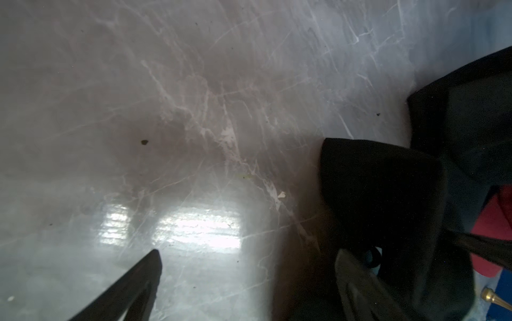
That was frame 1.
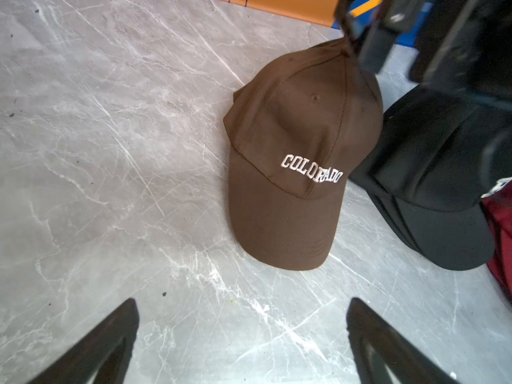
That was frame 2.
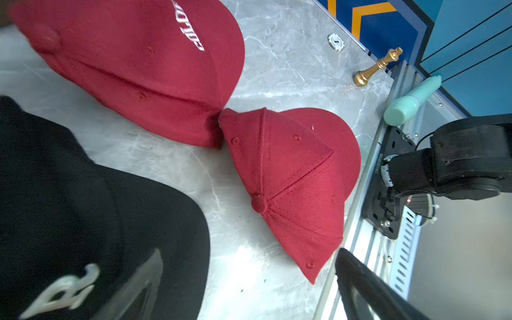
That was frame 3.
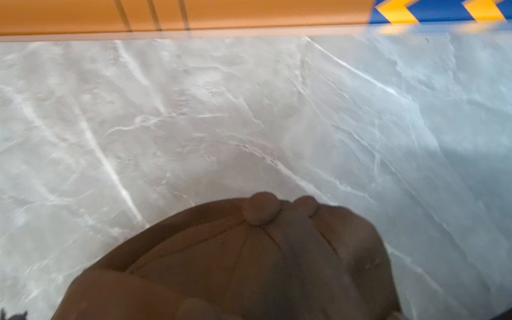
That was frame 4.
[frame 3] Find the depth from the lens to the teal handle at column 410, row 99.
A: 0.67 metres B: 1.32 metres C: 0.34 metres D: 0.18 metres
C
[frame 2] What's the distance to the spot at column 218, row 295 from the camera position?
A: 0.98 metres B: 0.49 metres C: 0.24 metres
C
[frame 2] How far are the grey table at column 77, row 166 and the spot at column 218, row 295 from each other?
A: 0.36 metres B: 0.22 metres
B
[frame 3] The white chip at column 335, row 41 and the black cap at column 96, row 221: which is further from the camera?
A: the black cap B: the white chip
B
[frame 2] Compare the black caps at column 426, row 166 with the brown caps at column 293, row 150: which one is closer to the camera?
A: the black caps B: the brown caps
B
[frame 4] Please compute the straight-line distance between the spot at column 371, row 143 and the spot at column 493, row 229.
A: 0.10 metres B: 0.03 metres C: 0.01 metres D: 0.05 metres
A
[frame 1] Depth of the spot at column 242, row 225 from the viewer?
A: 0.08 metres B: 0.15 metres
B
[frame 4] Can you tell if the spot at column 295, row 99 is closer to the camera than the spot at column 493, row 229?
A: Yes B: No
B
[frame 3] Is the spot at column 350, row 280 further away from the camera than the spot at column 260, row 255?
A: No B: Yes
A
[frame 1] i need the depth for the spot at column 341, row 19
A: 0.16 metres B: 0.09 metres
A
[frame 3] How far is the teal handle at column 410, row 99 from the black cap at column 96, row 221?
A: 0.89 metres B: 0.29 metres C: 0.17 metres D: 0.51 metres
D
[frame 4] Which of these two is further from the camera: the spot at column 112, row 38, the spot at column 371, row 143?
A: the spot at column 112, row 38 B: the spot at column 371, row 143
A
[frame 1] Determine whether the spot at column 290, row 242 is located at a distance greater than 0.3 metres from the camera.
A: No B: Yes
A
